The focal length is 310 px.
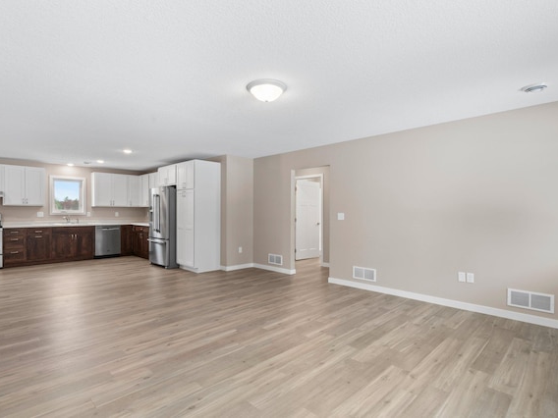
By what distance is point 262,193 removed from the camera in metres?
6.66

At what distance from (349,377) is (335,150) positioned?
384cm

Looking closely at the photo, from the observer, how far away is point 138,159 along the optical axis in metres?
6.89

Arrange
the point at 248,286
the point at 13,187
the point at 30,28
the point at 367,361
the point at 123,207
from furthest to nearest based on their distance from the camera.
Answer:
the point at 123,207, the point at 13,187, the point at 248,286, the point at 367,361, the point at 30,28

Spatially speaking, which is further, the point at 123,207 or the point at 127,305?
the point at 123,207

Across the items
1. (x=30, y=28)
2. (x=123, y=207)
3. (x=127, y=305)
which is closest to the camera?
(x=30, y=28)

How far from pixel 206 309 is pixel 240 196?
3175 mm

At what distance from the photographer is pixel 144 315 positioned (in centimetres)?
363

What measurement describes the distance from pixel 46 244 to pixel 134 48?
6.71m

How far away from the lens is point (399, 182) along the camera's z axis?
4.63 m

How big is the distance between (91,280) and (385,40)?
5.77 metres

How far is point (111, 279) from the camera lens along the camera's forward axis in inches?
218

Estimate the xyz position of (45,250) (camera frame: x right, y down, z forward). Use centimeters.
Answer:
(-535, 96, 698)

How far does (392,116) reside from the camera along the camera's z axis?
3.88 metres

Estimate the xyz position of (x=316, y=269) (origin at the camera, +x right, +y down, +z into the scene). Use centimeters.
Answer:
(80, 128, 659)

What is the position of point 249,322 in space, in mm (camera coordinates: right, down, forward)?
(-337, 1266, 3450)

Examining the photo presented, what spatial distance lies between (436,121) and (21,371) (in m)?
5.04

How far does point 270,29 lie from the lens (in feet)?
6.69

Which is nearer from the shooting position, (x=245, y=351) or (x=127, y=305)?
(x=245, y=351)

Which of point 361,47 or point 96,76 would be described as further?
point 96,76

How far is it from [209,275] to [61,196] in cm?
481

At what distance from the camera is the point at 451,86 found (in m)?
3.00

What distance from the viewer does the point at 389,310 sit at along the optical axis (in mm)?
3929
